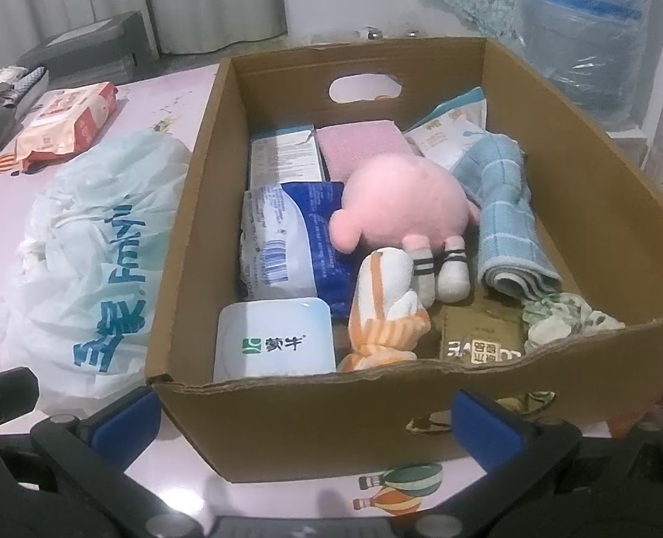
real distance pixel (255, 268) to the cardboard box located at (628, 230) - 259mm.
